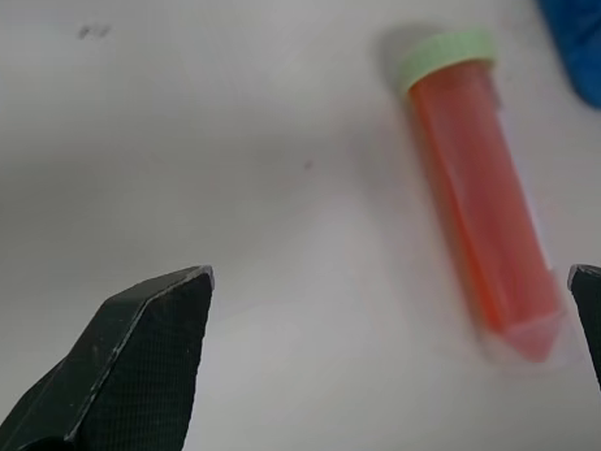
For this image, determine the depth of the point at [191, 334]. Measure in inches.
4 inches, roughly.
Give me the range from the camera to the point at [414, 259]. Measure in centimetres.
Estimated at 18 centimetres.
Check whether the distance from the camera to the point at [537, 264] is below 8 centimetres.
no
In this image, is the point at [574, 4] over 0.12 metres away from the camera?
yes
